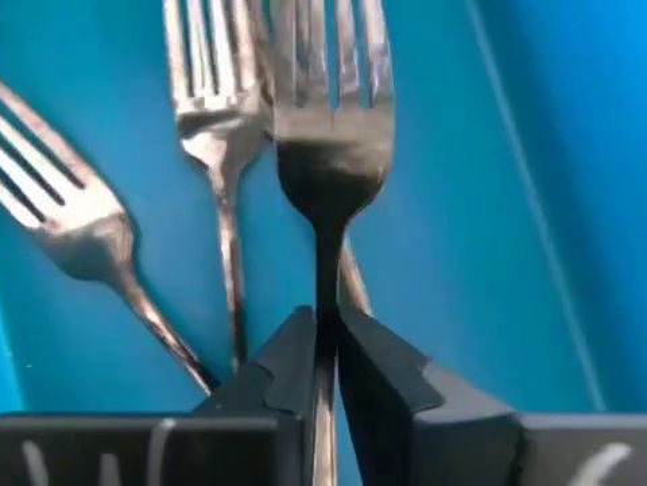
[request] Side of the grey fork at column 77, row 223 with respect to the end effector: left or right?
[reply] Left, as far as I can tell.
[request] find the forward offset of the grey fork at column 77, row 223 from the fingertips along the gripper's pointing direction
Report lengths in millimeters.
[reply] About 25 mm.
